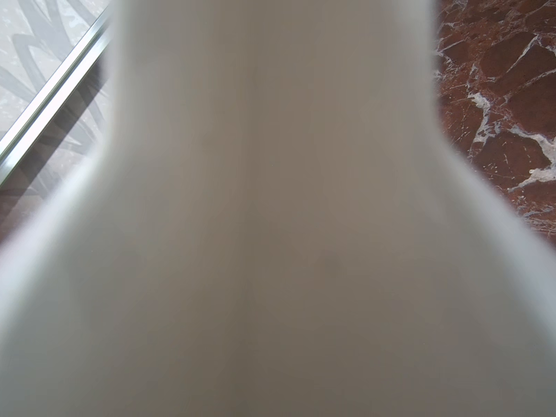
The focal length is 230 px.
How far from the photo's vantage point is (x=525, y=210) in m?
0.241

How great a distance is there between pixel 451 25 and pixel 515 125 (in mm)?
252

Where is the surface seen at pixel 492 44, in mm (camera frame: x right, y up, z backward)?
(324, 232, -349)

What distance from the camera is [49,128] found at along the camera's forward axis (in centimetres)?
40.9

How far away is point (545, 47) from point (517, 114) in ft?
0.335

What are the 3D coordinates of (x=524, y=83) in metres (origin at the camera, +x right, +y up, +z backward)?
(0.315, 0.150, -0.295)

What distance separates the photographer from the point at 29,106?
36.8 cm

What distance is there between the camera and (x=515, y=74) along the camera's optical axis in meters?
0.307

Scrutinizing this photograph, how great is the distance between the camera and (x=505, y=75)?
1.032 ft

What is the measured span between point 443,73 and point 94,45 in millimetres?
592

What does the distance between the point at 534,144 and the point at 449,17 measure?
0.313m

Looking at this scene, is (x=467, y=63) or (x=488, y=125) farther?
(x=467, y=63)

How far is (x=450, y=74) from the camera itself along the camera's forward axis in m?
0.372

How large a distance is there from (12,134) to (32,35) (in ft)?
0.514

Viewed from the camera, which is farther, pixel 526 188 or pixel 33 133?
pixel 33 133

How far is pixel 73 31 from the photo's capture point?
1.339 ft

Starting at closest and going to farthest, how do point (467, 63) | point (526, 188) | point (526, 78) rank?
point (526, 188), point (526, 78), point (467, 63)

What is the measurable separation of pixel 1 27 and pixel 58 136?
0.510ft

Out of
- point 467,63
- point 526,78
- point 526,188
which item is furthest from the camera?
point 467,63

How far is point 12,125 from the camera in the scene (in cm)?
36.1

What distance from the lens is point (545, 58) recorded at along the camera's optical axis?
0.292 m

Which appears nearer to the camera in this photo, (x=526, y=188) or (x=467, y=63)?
(x=526, y=188)

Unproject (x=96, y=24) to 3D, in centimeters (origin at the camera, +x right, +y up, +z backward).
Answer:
(-31.0, 29.4, -40.0)
